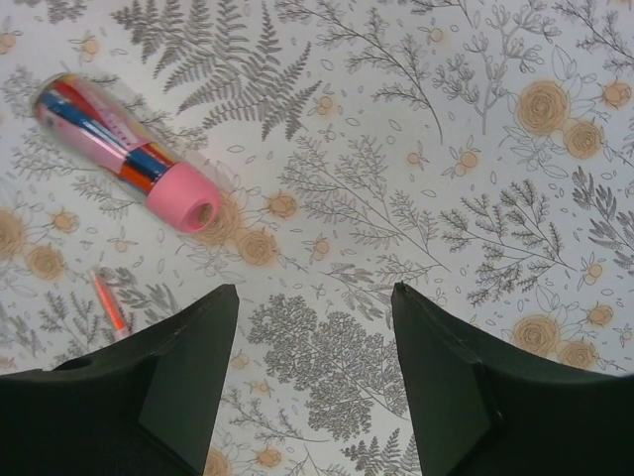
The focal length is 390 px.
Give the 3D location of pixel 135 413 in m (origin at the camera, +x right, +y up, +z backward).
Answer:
(-0.032, -0.030, -0.068)

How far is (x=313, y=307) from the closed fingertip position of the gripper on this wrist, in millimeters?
171

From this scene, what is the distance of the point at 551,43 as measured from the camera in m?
0.283

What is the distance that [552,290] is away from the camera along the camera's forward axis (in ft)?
1.028

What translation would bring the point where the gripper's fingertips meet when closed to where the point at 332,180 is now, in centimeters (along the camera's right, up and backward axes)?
(1.3, 6.6, -15.1)

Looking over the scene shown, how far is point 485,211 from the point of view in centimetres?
30.3

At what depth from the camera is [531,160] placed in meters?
0.297

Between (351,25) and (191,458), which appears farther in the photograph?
(351,25)

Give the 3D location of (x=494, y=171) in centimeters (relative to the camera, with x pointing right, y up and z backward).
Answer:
(13.7, 5.5, -29.8)

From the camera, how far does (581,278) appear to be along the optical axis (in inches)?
12.27

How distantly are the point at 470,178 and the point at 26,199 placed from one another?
13.69 inches

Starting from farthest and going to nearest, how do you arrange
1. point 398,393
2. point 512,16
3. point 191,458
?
point 398,393, point 512,16, point 191,458

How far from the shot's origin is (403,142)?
29.5 cm

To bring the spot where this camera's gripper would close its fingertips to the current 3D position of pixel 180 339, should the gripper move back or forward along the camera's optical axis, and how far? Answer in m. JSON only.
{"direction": "back", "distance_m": 0.059}

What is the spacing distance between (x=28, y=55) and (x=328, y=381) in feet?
1.123

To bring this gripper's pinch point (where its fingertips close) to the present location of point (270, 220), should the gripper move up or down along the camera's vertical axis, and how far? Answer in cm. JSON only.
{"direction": "up", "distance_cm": 3.6}

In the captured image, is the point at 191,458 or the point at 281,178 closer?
the point at 191,458

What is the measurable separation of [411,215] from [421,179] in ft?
0.093

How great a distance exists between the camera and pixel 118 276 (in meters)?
0.313

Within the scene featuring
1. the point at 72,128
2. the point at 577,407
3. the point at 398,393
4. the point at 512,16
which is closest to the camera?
the point at 577,407

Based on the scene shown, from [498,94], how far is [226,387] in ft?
1.044

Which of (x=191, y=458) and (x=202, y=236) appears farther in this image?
(x=202, y=236)

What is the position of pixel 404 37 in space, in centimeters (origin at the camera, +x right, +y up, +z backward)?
(6.4, 15.0, -28.3)

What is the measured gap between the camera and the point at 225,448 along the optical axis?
0.339 metres

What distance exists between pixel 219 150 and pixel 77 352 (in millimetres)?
208

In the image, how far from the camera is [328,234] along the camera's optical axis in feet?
1.008

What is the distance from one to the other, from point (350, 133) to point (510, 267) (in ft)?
0.546
